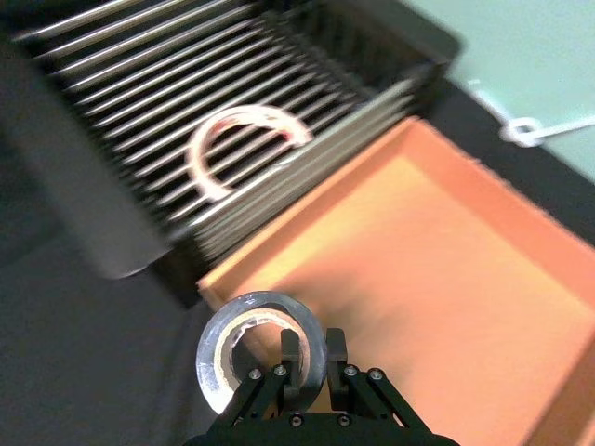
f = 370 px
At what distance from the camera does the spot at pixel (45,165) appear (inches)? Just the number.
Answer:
7.5
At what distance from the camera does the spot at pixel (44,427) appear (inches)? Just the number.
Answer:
8.1
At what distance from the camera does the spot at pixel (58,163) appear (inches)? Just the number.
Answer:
7.6
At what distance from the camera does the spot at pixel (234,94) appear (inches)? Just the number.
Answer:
12.8
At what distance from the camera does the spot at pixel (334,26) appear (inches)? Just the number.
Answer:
11.8
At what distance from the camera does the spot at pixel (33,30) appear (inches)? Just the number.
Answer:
10.0
